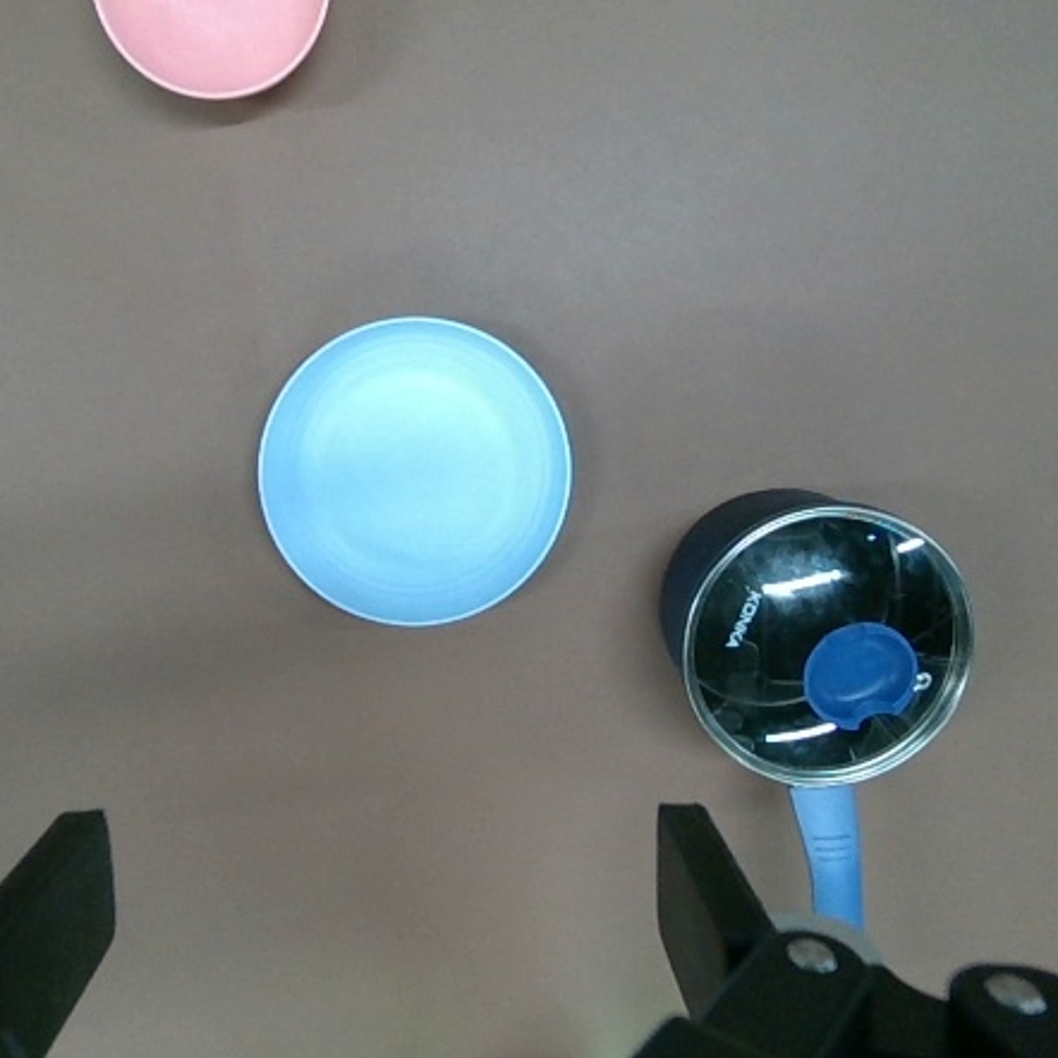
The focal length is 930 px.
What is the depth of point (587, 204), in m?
0.585
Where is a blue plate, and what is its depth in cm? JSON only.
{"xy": [415, 467], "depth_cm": 61.0}
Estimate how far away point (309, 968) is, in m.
0.659
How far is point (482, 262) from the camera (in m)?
0.593
